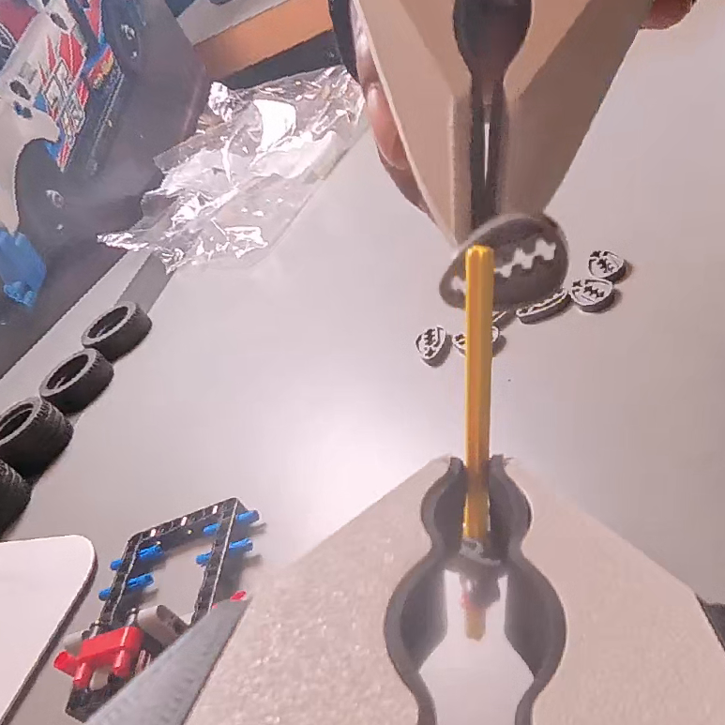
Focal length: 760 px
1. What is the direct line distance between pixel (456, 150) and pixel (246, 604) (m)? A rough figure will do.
Just about 0.09 m.
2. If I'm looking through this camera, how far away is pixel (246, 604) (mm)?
I'd say 94 mm.
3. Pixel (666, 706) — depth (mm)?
Pixel (666, 706) sits about 70 mm away.
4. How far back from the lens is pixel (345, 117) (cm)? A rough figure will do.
It's about 61 cm away.
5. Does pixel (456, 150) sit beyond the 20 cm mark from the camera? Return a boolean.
False
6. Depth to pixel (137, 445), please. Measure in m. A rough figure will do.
About 0.41 m.
